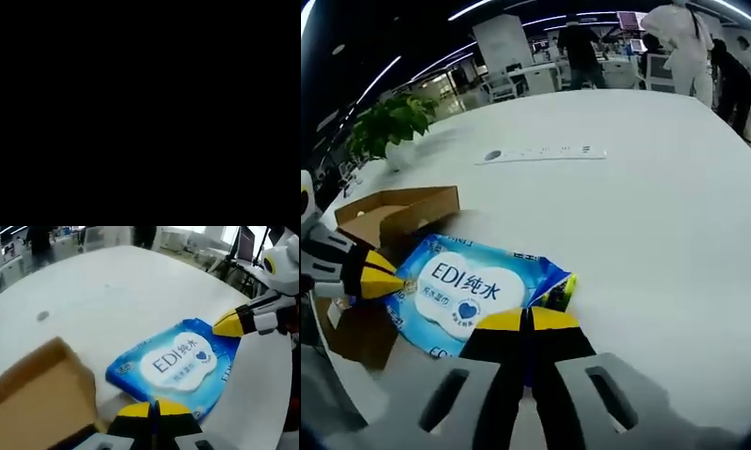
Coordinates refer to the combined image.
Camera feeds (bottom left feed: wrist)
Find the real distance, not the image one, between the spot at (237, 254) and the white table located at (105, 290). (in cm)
65.0 cm
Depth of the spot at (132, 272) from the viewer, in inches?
18.4 in
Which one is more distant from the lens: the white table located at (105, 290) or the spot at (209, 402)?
the white table located at (105, 290)
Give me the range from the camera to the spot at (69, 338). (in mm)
239 mm
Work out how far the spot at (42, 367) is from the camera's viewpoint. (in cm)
16.8 cm
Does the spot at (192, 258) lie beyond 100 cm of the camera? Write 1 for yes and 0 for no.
1
